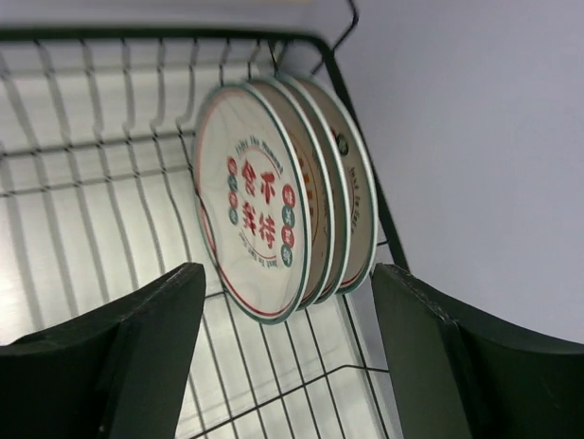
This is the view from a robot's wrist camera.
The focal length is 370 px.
Query: how much deeper in the frame is the point at (179, 262) than the point at (266, 240)
Use millimeters.
Result: 59 mm
Query: The point at (499, 394) — depth, in millimeters?
Result: 61 mm
Query: Give me the range from the camera to the point at (16, 293). Use millimeters.
Result: 313 mm
Query: Quick one: depth of the point at (255, 363), in millimeters?
Result: 380 mm
Query: Does the point at (8, 256) sit beyond the 670 mm mark from the camera? Reply YES or NO.
Result: NO
